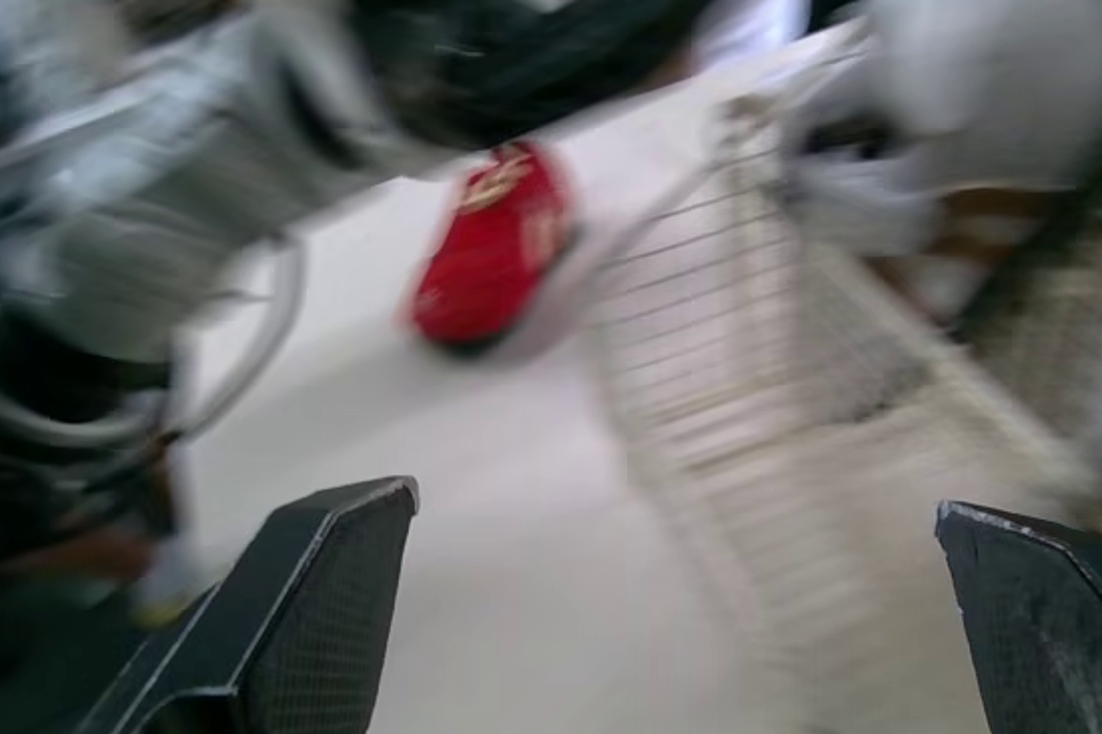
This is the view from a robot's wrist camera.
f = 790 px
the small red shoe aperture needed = 2.5 in.
